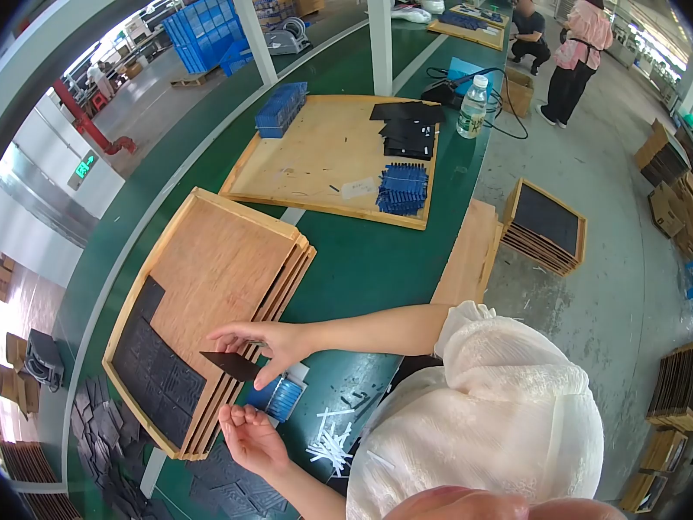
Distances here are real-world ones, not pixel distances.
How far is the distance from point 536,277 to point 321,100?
4.154ft

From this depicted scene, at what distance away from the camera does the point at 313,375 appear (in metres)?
0.417

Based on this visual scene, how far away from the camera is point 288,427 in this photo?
388 mm

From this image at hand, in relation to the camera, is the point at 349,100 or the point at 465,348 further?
the point at 349,100

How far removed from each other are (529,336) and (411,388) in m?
0.308

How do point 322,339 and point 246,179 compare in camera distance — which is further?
point 246,179

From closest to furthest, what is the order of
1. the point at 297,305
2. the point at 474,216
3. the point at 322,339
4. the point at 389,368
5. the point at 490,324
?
1. the point at 490,324
2. the point at 322,339
3. the point at 389,368
4. the point at 297,305
5. the point at 474,216

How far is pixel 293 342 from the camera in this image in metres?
0.334

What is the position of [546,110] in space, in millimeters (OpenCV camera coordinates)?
(1691, -1263, 1502)

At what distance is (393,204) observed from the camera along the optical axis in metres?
0.497

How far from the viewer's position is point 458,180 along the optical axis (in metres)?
0.535

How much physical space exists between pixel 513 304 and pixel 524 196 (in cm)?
53.1

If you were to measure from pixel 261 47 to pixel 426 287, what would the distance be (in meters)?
0.865

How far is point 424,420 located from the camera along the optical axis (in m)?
0.276

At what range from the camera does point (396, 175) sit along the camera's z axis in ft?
1.699

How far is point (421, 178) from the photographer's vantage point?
1.655 feet

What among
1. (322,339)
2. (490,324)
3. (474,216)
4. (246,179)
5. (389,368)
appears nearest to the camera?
(490,324)

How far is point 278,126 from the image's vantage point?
1.983 ft

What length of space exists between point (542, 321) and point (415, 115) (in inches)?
44.99

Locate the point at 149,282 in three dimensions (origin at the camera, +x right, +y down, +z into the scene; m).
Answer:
(-0.420, 0.049, 0.451)

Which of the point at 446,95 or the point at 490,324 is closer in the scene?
the point at 490,324

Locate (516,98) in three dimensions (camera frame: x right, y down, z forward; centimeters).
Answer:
(122.4, -116.7, 136.4)

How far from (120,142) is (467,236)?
298.9 cm
